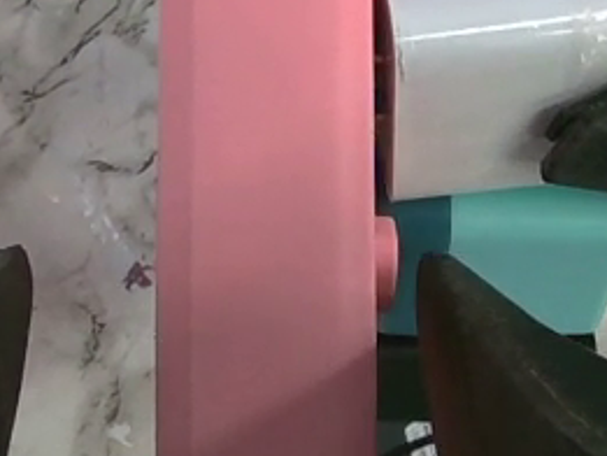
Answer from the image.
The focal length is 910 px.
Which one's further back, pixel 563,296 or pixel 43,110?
pixel 43,110

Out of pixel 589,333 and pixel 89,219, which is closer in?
pixel 589,333

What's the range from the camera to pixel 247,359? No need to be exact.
120 mm

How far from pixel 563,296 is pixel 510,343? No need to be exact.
65 mm

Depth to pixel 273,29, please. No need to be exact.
123 mm

